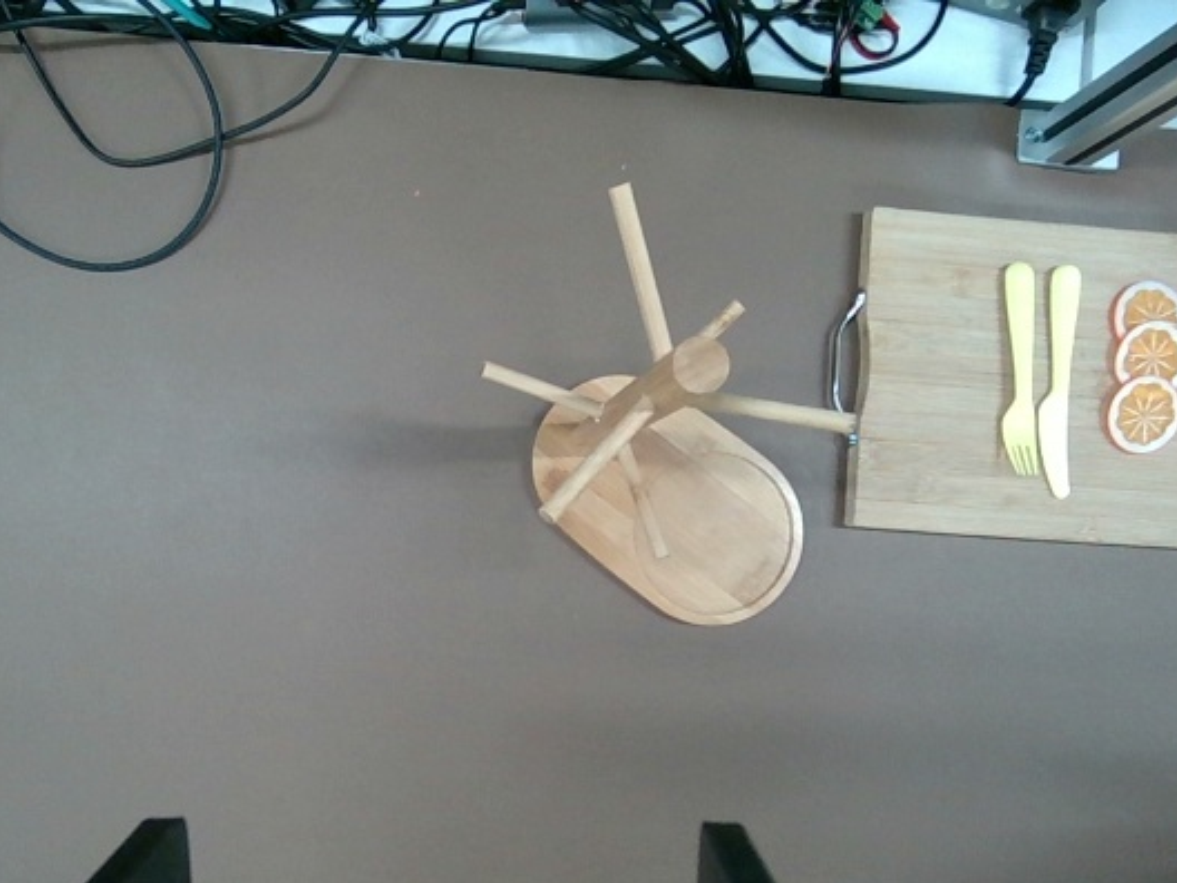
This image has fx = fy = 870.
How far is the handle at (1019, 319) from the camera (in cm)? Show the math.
Actual span ≈ 9.9 cm
Edge pixels: (1019, 264), (1019, 395)
Apparent span = 395 - 264 = 131 px
Depth = focal length × actual span / apparent span = 870 × 9.9 / 131 = 65.7 cm
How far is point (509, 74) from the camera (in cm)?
64.2
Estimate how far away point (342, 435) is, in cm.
63.5
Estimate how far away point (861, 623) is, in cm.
65.9
